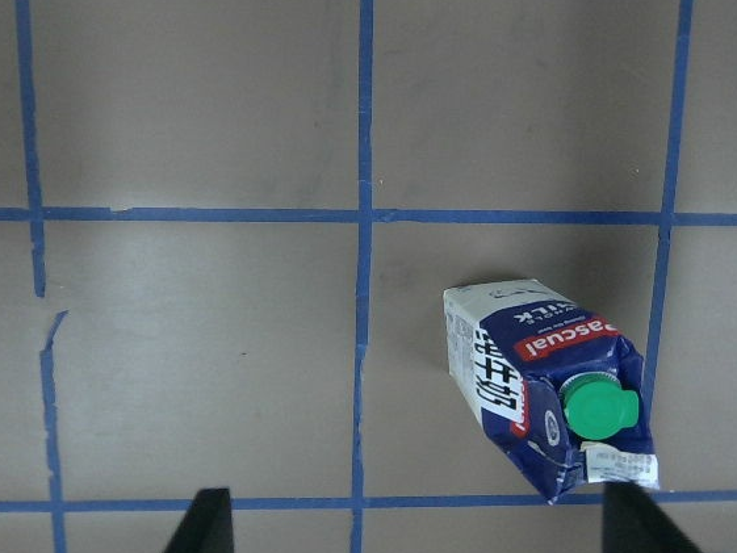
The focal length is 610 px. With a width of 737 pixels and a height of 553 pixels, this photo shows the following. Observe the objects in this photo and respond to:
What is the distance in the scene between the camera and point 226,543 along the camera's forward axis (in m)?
0.140

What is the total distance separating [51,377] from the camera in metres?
0.476

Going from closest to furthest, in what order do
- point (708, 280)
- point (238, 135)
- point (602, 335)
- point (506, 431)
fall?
1. point (602, 335)
2. point (506, 431)
3. point (238, 135)
4. point (708, 280)

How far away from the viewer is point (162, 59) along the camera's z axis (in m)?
0.435

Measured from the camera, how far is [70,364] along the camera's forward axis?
0.475 m

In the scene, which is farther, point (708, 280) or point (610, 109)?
point (708, 280)

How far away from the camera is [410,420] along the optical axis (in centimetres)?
49.7

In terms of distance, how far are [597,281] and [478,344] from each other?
0.515 feet

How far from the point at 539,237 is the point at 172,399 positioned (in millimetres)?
316

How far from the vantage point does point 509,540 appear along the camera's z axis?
522 millimetres

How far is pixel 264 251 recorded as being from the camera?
1.525ft

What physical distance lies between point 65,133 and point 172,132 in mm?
77

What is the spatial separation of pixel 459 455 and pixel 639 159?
0.276m

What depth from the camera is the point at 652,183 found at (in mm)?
468

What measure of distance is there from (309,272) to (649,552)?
0.368 metres

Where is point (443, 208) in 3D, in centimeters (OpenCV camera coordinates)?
(5.7, -5.2, 46.5)

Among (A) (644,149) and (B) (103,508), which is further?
(B) (103,508)

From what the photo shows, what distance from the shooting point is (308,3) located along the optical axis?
43.2 centimetres

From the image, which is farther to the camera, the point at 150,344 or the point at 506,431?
the point at 150,344

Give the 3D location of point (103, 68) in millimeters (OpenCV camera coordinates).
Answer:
(-190, -149, 434)

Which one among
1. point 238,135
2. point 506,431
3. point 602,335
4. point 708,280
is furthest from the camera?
point 708,280

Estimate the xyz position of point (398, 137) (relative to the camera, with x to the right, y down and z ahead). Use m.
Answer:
(0.023, -0.104, 0.453)

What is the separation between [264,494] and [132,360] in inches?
6.05
